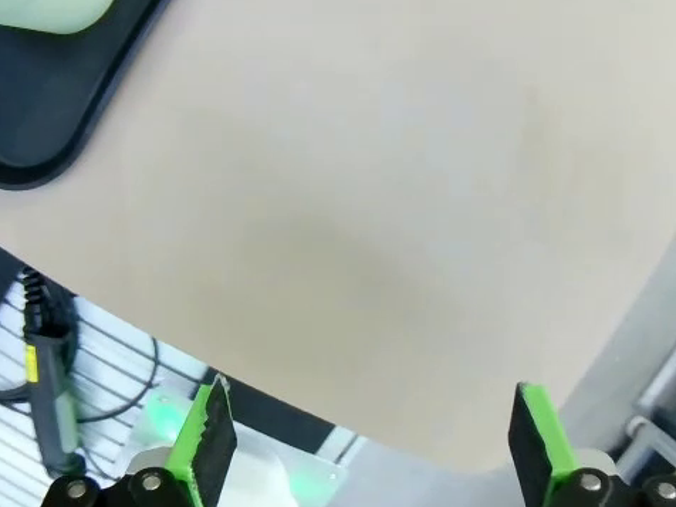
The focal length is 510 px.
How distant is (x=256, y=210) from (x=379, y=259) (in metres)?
0.089

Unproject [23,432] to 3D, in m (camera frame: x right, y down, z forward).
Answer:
(-0.371, 0.208, 0.499)

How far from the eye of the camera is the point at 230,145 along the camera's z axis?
1.024ft

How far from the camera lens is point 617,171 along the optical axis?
355mm

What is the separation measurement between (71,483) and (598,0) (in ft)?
1.347

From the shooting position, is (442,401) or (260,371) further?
(442,401)

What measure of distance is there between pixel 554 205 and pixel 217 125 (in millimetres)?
243

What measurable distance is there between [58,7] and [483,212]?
0.975 feet

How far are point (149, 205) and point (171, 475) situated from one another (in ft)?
0.803

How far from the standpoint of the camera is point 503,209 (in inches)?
13.76

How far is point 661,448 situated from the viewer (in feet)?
4.376

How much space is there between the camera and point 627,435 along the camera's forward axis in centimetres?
150.5

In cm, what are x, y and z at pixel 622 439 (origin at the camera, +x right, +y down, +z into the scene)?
(98.0, 64.7, 150.6)

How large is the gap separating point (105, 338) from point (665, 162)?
0.551 m

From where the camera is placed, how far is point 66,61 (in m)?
0.280

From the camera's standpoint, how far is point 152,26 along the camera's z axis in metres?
0.277

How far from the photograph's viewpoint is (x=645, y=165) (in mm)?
357

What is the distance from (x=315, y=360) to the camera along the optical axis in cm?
36.1

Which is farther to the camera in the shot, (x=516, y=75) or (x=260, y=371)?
(x=260, y=371)

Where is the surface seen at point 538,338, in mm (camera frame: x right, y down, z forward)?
(160, 68, 385)

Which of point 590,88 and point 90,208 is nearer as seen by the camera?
point 90,208
